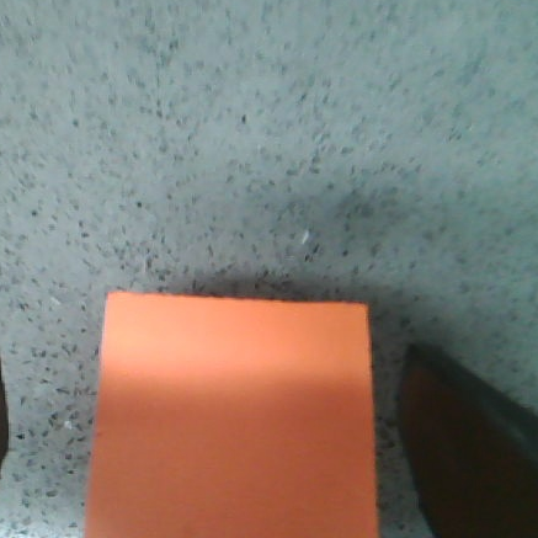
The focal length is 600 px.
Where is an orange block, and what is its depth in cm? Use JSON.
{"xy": [234, 415], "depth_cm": 13.2}
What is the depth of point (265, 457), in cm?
13.0
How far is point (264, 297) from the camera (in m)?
0.203
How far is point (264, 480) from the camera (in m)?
0.129
